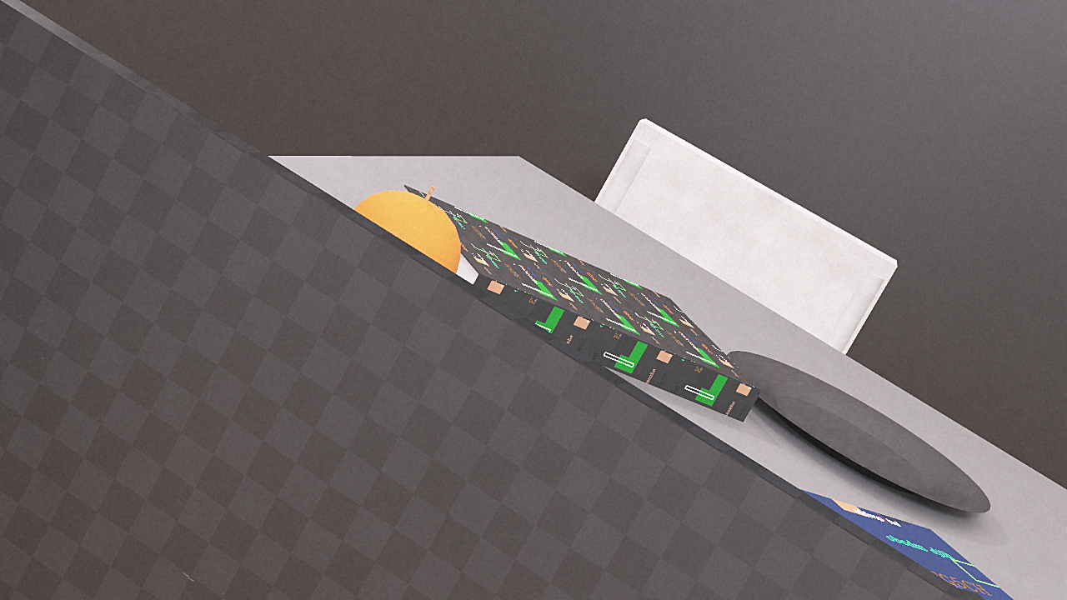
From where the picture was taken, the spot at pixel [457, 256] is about 1.54 meters away.
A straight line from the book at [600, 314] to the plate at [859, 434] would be 0.30 meters long.
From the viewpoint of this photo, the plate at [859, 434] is 1.91 meters away.
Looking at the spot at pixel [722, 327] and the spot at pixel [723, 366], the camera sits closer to the spot at pixel [723, 366].
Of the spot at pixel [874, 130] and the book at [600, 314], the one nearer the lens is the book at [600, 314].
